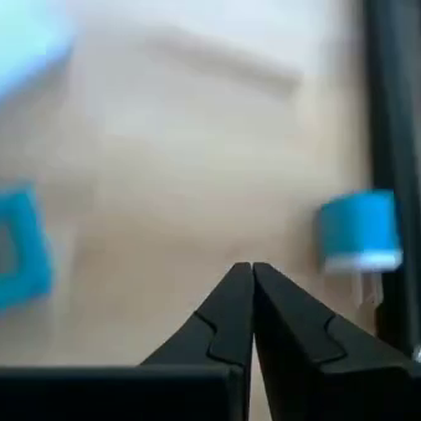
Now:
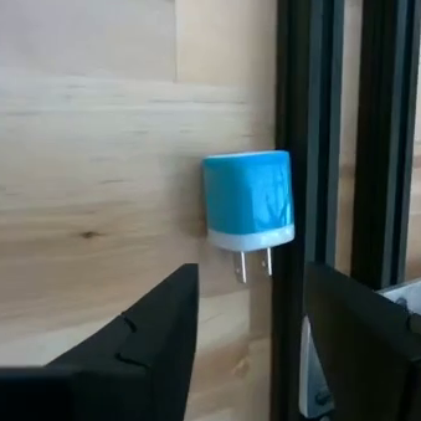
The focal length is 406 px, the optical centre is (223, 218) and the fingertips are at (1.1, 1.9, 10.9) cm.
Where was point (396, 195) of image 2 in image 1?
out of view
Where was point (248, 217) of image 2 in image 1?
[359, 238]
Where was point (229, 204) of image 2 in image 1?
[342, 229]
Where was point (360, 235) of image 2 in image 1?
out of view
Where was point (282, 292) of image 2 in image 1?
[389, 327]
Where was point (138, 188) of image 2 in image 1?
[272, 225]
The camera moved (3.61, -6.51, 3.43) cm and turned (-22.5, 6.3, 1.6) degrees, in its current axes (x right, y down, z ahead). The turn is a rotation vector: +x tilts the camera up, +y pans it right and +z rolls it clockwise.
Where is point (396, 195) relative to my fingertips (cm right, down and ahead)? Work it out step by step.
In image 1: out of view, so can't triangulate
Depth ~ 21.4 cm
Right of the camera = (x - centre x) * depth / focal length = (396 - 223) * 21.4 / 406 = 9.1 cm
Down from the camera = (y - centre y) * depth / focal length = (195 - 218) * 21.4 / 406 = -1.2 cm
Offset = (right, down, depth) - fingertips = (9.1, -1.2, 21.4) - (1.1, 1.9, 10.9) = (8.0, -3.1, 10.5) cm
Is that point where the fingertips would close? no
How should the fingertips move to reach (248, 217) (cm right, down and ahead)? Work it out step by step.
In image 1: (359, 238)
Lens distortion: small
Corrected for the turn = (359, 238) rotated by (22.5, -6.3, -1.6) degrees = (315, 71)
Disparity in y = 71 - 217 = -146 px
Pixels from centre = 71 - 218 = -147 px
Depth = (focal length * move down - pixels from centre * move ahead) / disparity = (406 * (-6.51) - (-147) * 3.43) / (-146) = (-2643.06 - (-504.21)) / (-146) = -2138.85 / (-146) = 14.6 cm
Right of the camera = (x - centre x) * depth / focal length = (248 - 223) * 14.6 / 406 = 0.9 cm
Down from the camera = (y - centre y) * depth / focal length = (217 - 218) * 14.6 / 406 = 0.0 cm
Offset = (right, down, depth) - fingertips = (0.9, 0.0, 14.6) - (1.1, 1.9, 10.9) = (-0.2, -1.9, 3.7) cm
Is that point where the fingertips would close? no
